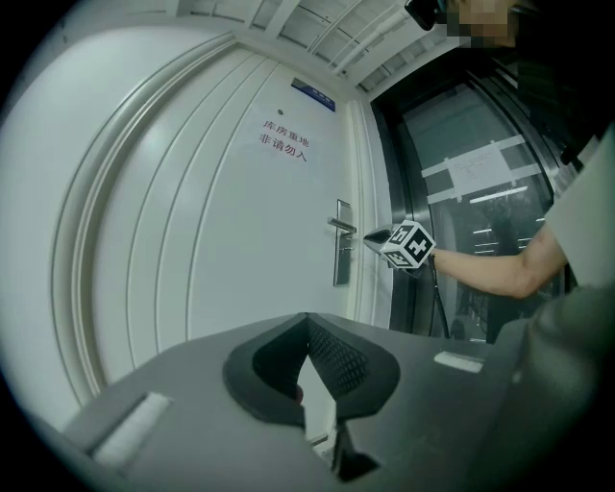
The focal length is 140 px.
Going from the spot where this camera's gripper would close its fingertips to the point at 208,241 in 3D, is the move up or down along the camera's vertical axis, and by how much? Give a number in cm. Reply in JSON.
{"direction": "up", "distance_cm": 5.4}

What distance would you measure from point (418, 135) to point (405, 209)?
0.627 meters

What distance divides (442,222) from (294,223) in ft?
2.501

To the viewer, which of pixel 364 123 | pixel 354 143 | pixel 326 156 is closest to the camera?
pixel 326 156

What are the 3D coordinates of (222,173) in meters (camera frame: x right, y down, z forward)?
(-0.238, -0.191, 0.345)

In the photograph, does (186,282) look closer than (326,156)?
Yes

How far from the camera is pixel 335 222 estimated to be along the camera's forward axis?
459 millimetres

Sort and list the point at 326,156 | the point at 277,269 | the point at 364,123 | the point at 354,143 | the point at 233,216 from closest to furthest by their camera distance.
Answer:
1. the point at 233,216
2. the point at 277,269
3. the point at 326,156
4. the point at 354,143
5. the point at 364,123

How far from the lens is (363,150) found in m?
0.658

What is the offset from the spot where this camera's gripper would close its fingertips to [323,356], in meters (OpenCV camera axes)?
(0.002, 0.023, -0.029)

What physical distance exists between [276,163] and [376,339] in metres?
0.502

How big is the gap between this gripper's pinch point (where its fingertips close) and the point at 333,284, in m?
0.402

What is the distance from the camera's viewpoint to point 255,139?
0.403 m

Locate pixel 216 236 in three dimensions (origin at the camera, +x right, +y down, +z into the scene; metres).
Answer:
(-0.228, -0.013, 0.326)

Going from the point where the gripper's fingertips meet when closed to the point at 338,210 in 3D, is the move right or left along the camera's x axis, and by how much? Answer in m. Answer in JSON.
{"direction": "right", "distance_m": 0.111}

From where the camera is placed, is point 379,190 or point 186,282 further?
point 379,190

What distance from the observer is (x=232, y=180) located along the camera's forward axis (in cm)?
35.8

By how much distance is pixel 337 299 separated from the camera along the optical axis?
491 mm

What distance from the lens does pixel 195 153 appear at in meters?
0.305

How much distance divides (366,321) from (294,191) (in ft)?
1.799

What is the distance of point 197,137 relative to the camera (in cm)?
30.6

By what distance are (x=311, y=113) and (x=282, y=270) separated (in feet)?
2.358

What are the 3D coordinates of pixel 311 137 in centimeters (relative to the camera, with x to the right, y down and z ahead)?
(1.6, -43.9, 53.2)

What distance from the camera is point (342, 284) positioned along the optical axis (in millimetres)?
511

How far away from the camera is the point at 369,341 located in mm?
64

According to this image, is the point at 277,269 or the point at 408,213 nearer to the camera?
the point at 277,269

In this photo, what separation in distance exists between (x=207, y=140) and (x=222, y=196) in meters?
0.193
